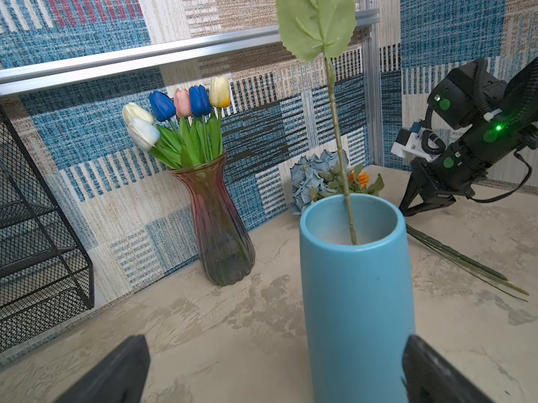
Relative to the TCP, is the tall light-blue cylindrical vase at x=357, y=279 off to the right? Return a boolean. True
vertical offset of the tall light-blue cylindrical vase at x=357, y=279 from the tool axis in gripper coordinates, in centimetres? You'd move 2.6 centimetres down.
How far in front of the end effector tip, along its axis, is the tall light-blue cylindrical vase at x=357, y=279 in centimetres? That'd be 6.2 centimetres.
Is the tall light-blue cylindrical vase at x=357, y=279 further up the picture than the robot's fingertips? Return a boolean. True.
